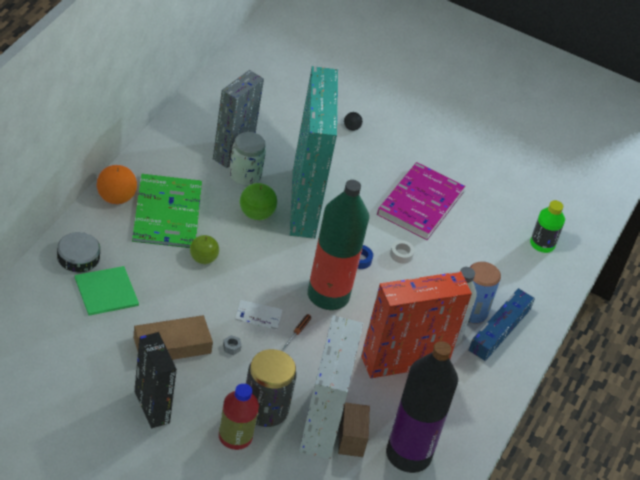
### Given 8 metres, is the spot at pixel [474, 81] nearer the camera than that? Yes or no?
yes

### Estimate, in the real 3D scene, the distance from the book near [167, 211] to the bottle near [338, 249]. Use metres. Leave out the unit.
0.43

### depth of the bottle near [338, 249]
Use metres. Leave out the unit.
2.95

